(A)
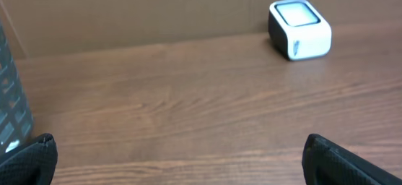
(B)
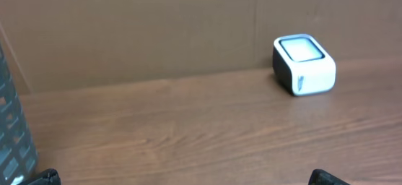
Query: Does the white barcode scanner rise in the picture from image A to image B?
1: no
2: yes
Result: 1
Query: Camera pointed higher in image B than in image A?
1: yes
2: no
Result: 1
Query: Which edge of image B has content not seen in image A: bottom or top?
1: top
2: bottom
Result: 1
